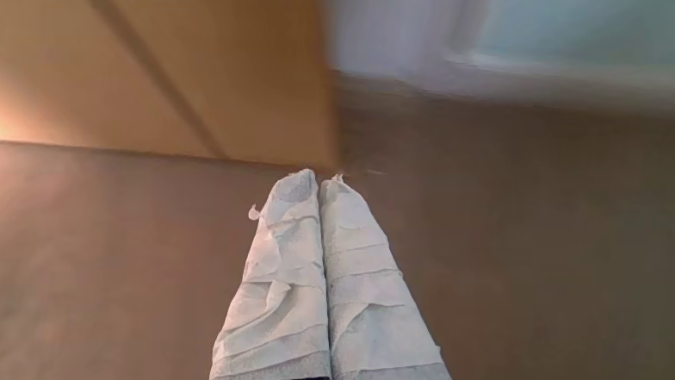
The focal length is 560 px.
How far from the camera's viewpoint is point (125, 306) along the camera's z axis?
28.62 inches

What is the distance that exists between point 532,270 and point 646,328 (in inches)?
5.61

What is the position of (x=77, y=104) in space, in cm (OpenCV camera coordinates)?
(-29.3, -9.7, 60.4)

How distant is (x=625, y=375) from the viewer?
70.8cm

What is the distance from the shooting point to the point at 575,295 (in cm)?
73.2

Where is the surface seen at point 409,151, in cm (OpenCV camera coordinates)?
(9.4, -5.1, 78.1)

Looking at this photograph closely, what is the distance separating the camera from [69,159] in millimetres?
776

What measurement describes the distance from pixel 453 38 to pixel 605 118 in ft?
0.908

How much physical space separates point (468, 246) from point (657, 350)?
0.803ft

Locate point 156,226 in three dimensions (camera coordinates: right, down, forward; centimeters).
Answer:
(-25.2, 5.0, 75.4)

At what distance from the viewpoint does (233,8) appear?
0.397 meters

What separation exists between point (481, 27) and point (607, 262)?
13.05 inches

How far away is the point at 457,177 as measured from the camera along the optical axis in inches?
30.38

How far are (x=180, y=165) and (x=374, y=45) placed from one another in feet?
1.040

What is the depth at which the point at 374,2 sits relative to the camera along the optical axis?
568mm

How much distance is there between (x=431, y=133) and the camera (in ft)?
2.581

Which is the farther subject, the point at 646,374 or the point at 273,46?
the point at 646,374

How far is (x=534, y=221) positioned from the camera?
755 millimetres

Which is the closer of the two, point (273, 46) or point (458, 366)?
point (273, 46)

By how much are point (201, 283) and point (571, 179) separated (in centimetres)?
50.0

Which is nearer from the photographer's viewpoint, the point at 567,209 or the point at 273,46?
the point at 273,46
